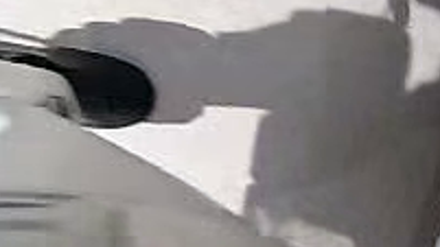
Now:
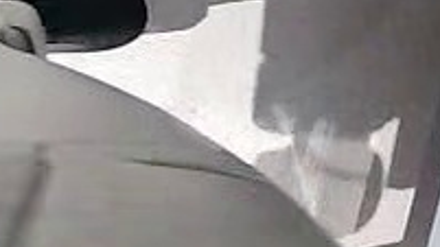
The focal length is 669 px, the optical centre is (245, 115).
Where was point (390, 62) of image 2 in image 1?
[371, 187]
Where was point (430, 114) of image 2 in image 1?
[403, 246]
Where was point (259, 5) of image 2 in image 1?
[253, 114]
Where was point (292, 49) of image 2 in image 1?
[280, 158]
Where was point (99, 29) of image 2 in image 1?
[103, 109]
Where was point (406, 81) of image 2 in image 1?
[383, 208]
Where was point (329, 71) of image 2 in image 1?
[312, 185]
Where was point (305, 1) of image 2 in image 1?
[299, 116]
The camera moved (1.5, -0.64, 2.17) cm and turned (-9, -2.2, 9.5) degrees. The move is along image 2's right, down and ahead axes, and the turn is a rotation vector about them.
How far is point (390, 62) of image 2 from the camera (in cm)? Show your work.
Same point in image 1: (371, 187)
Lens distortion: small
Without the rotation = (371, 187) rotated by (9, 2.2, -9.5) degrees = (399, 58)
Parallax in x = 399 - 390 = 9 px, too small to triangulate
Depth ≈ 73.2 cm
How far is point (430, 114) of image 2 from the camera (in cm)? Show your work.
Same point in image 1: (403, 246)
Lens distortion: small
Without the rotation = (403, 246) rotated by (9, 2.2, -9.5) degrees = (438, 111)
Parallax in x = 438 - 430 = 8 px, too small to triangulate
Depth ≈ 75.9 cm
